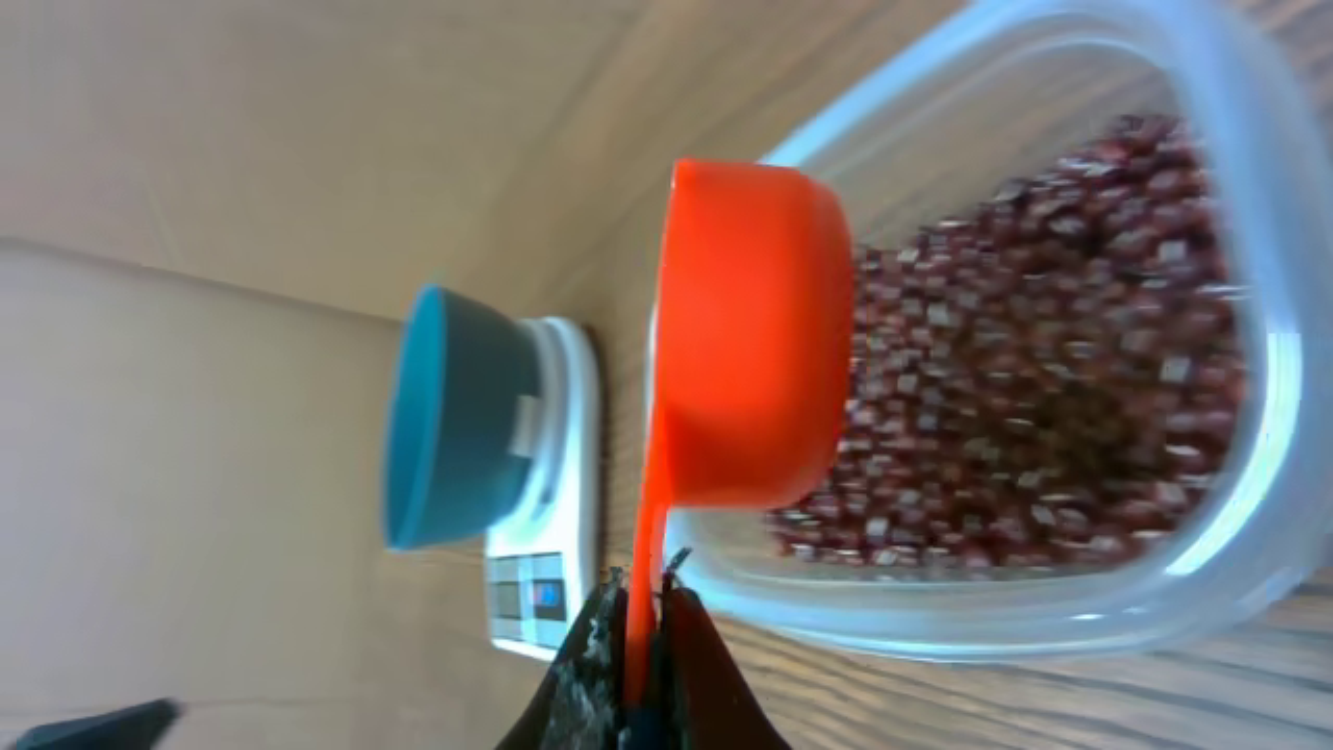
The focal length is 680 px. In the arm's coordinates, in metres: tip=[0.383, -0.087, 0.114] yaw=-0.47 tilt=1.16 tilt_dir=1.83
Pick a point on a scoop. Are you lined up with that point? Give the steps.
Scoop: at (757, 240)
Spot straight below the gripper: (918, 616)
Error right in the image ≈ 0.020 m (measured parallel to the ground, though from here the point appears left of the landing spot)
Error up in the image ≈ 0.052 m
Image right, in the arm's axes = (cos(yaw), sin(yaw)) = (cos(-0.47), sin(-0.47)) = (0.892, -0.453)
Image up, in the arm's axes = (-sin(yaw), cos(yaw)) = (0.453, 0.892)
Move = error right × image right + error up × image up = 0.020 × (0.892, -0.453) + 0.052 × (0.453, 0.892) = (0.041, 0.037) m
Target = tip + move = (0.383, -0.087) + (0.041, 0.037) = (0.424, -0.050) m
Length of the move = √(0.041² + 0.037²) = 0.055 m
Lined up (within 0.02 m)? 0.055 ≥ 0.02, so no
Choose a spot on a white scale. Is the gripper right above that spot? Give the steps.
White scale: at (544, 538)
Spot straight below the gripper: (918, 616)
Error right in the image ≈ -0.307 m
Error up in the image ≈ 0.036 m
Image right, in the arm's axes = (cos(yaw), sin(yaw)) = (cos(-0.47), sin(-0.47)) = (0.892, -0.453)
Image up, in the arm's axes = (-sin(yaw), cos(yaw)) = (0.453, 0.892)
Move = error right × image right + error up × image up = -0.307 × (0.892, -0.453) + 0.036 × (0.453, 0.892) = (-0.258, 0.171) m
Target = tip + move = (0.383, -0.087) + (-0.258, 0.171) = (0.125, 0.084) m
Length of the move = √((-0.258)² + 0.171²) = 0.310 m
Lined up (within 0.02 m)? 0.310 ≥ 0.02, so no
